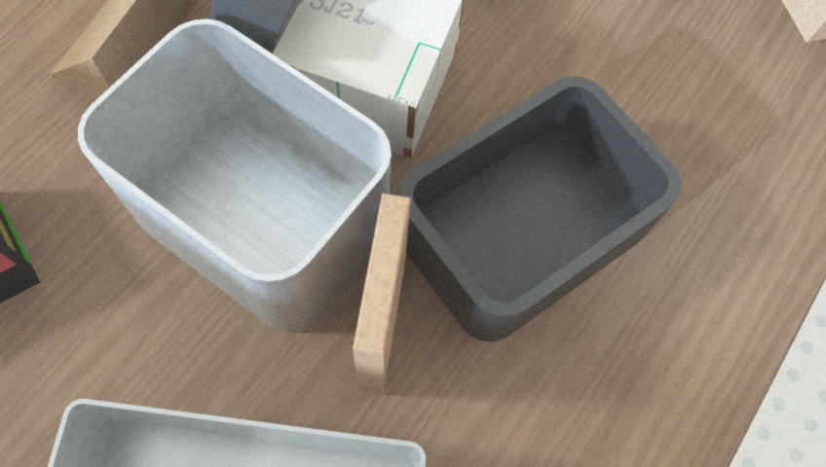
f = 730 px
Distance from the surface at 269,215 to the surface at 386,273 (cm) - 11.8 cm
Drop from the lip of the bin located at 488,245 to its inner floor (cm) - 3.9 cm
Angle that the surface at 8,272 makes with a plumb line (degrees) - 0 degrees
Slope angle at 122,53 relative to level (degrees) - 90 degrees
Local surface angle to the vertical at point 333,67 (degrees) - 90 degrees
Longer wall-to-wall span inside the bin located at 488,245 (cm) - 10.5 cm
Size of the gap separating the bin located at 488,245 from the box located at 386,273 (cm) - 0.6 cm
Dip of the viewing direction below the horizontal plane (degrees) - 68 degrees
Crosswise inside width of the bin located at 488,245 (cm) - 7.0 cm
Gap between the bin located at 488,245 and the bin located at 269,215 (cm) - 0.5 cm
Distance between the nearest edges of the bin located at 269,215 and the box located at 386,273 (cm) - 0.7 cm
